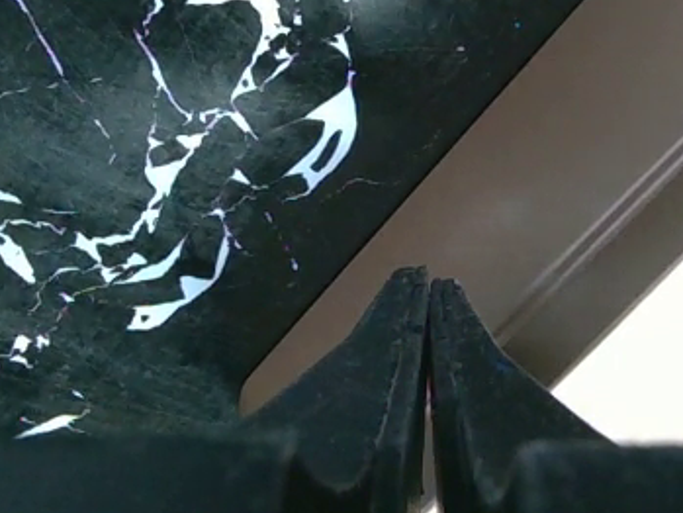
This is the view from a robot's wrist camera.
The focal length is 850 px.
Using depth, how far is point x=543, y=98 from point x=329, y=69? Give it in cm. Digits only.
Answer: 4.3
What is the distance between the camera and point x=543, y=98? Give it in cm. Digits only.
Answer: 16.4
What is the depth value of point x=676, y=353? Give it in cm. Digits only.
Answer: 13.3
Please tell me the depth of point x=163, y=239 as seen from the camera. Give it in cm. Digits only.
Answer: 19.0
Which object lies further away from the lens, point x=329, y=69 or point x=644, y=139?
Answer: point x=329, y=69
What's the depth of point x=198, y=267 in this frame? Give it in cm. Digits only.
Answer: 19.7
If I drew a straight line from point x=676, y=353 to point x=525, y=412, how long would it be? Give it in cm. Digits only.
Answer: 6.0
